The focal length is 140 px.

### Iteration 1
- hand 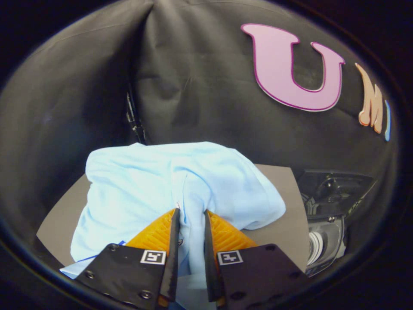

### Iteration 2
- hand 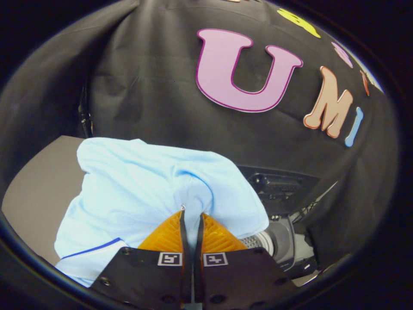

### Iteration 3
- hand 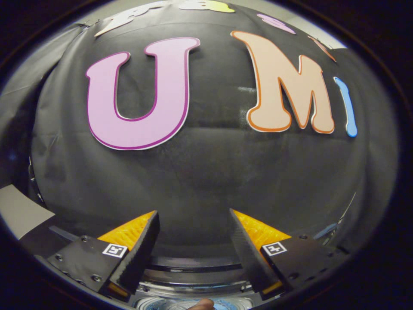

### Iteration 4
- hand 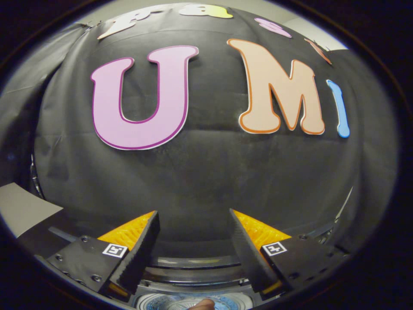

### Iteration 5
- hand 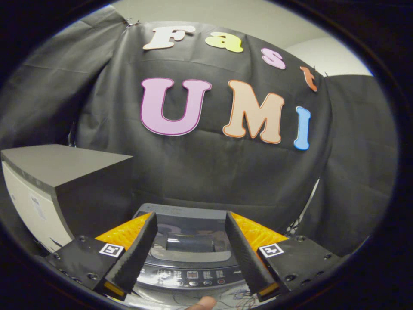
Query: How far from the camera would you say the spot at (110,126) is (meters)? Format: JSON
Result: {"value_m": 0.495}
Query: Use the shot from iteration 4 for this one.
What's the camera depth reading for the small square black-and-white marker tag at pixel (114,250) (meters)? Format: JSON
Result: {"value_m": 0.054}
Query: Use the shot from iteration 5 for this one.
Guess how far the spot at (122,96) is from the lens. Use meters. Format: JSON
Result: {"value_m": 0.493}
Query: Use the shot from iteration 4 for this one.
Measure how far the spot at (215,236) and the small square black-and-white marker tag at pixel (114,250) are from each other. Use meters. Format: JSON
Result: {"value_m": 0.345}
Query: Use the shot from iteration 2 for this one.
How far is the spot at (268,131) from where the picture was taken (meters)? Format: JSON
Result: {"value_m": 0.475}
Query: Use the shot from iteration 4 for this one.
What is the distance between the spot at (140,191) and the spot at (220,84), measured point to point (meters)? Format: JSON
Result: {"value_m": 0.325}
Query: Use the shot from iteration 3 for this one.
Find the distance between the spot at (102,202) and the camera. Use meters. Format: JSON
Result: {"value_m": 0.278}
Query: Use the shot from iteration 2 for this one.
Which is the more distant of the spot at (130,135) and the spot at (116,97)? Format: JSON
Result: {"value": "spot at (130,135)"}
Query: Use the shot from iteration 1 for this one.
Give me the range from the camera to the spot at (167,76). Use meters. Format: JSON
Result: {"value_m": 0.353}
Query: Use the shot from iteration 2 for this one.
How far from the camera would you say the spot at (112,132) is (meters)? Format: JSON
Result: {"value_m": 0.435}
